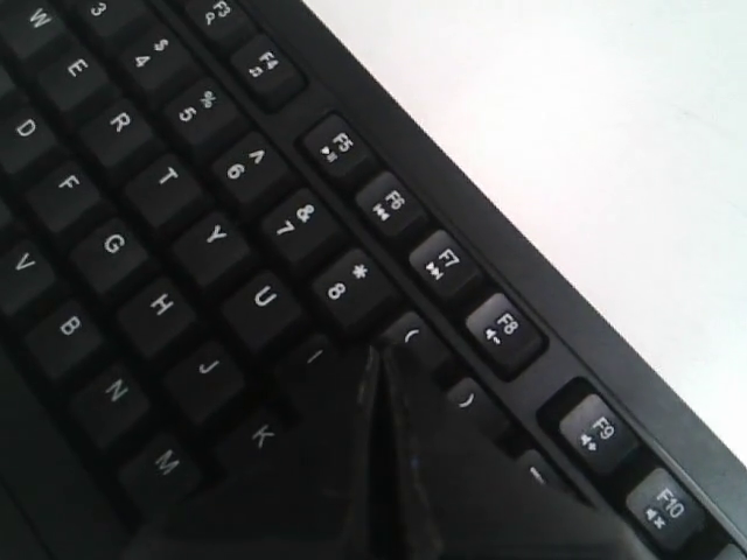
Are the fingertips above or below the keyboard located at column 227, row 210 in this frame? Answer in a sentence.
The fingertips appear below the keyboard located at column 227, row 210 in the frame.
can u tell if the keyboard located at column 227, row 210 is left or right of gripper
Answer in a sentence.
It's left for the keyboard.
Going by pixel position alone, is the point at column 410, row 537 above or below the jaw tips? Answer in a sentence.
In the image, the point at column 410, row 537 is below the jaw tips.
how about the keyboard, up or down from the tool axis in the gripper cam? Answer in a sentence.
The answer is up.
